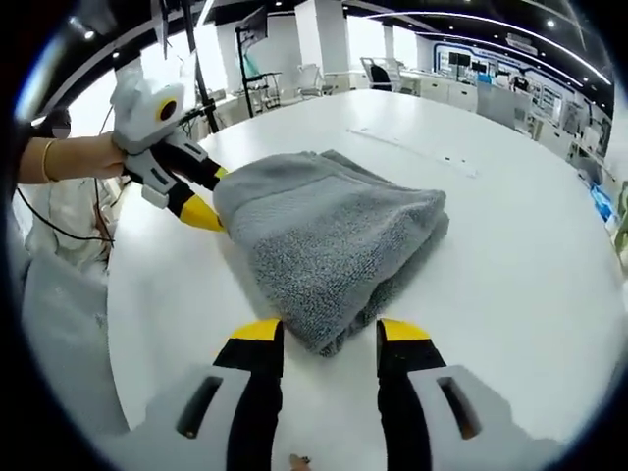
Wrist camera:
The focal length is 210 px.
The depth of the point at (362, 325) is 0.141 m.
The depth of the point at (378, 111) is 0.536 m.
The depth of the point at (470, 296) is 0.139 m.
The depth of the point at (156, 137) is 0.150 m.
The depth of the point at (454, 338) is 0.119 m.
